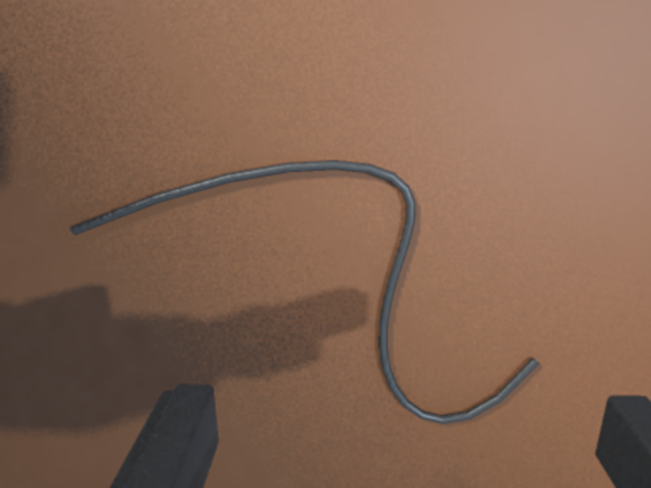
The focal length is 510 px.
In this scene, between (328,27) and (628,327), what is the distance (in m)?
0.15

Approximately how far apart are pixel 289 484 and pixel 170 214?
130 mm

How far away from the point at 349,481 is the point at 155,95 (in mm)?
176

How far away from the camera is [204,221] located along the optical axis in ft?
0.61

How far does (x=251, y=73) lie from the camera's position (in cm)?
16.9

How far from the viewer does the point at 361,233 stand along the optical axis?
185 millimetres

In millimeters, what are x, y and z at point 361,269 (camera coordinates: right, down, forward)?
(13, 9, 190)

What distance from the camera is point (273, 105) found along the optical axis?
172 millimetres

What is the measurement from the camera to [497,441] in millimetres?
213

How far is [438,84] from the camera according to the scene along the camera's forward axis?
0.17m

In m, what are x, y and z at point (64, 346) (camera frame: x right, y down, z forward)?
(-0.106, 0.041, 0.205)

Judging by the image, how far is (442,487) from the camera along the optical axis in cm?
22.2

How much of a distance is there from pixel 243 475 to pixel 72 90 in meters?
0.17

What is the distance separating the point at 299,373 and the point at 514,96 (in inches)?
5.11

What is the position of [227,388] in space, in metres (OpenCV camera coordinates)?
(-0.040, 0.059, 0.209)

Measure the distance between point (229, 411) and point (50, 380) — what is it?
0.247 feet

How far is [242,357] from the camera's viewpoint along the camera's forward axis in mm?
204

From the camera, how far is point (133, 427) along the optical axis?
217mm
